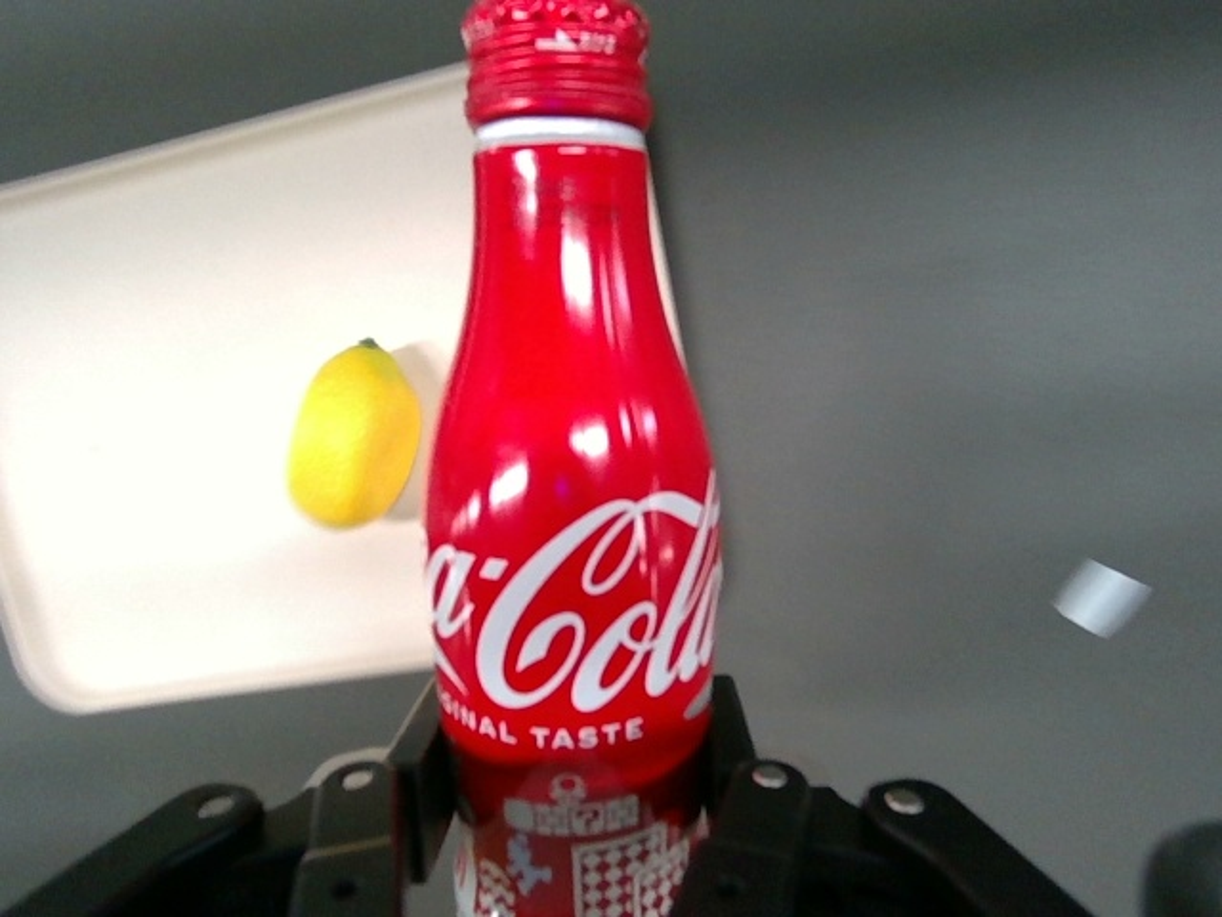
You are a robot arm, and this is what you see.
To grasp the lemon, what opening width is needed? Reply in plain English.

It's about 5.0 centimetres across.

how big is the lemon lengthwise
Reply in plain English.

Roughly 8.0 centimetres.

